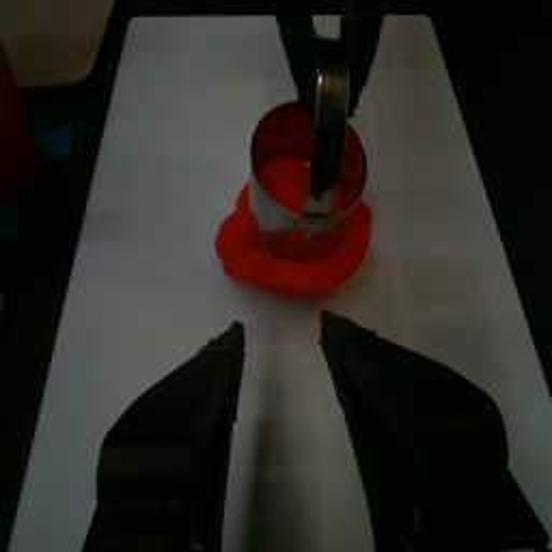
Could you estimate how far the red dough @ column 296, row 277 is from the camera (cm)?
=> 17.3
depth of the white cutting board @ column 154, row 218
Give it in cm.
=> 22.1
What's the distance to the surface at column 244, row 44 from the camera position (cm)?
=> 29.0
